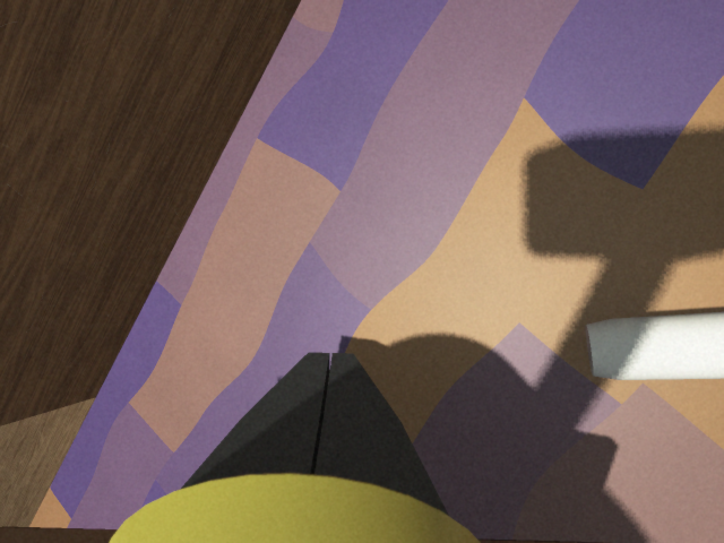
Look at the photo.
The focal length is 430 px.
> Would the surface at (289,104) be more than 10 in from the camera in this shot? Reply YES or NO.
NO.
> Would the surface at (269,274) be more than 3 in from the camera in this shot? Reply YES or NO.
YES.
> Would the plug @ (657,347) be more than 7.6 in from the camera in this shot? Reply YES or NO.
NO.
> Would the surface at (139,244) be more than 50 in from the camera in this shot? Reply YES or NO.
NO.
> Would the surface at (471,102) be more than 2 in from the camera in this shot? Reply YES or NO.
YES.
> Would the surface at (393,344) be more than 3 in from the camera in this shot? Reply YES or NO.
YES.
